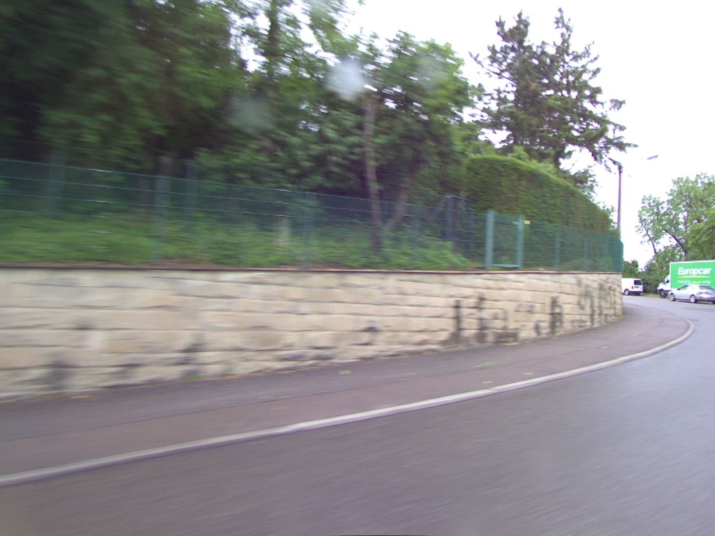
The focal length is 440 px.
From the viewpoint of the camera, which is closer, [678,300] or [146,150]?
[146,150]

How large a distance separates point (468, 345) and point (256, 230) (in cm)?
486

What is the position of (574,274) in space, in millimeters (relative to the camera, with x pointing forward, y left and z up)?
(12898, -6571, -184)

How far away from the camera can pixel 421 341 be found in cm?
870

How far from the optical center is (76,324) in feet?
19.7

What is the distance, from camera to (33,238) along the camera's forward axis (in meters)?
6.38

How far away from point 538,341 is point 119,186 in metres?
9.39

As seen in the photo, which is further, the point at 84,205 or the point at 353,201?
the point at 353,201

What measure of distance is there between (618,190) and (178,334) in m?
26.4

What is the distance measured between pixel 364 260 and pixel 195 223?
3.12 meters

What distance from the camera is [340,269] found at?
7852 millimetres

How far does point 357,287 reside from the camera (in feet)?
26.4

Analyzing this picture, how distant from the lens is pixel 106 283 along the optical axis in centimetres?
624

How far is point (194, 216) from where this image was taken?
8.46 m

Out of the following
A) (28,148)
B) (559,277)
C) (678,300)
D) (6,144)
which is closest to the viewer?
(6,144)

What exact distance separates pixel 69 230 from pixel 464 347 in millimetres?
7140

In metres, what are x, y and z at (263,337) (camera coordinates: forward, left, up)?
(7.13, 1.49, -1.07)

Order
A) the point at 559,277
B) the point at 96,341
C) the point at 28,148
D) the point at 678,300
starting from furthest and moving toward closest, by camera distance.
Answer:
1. the point at 678,300
2. the point at 559,277
3. the point at 28,148
4. the point at 96,341

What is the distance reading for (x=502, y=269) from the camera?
407 inches

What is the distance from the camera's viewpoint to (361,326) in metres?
7.95

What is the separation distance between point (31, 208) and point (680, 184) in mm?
61321

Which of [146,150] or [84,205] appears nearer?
[84,205]

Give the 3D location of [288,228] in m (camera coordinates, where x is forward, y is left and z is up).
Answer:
(9.08, 1.40, 0.77)
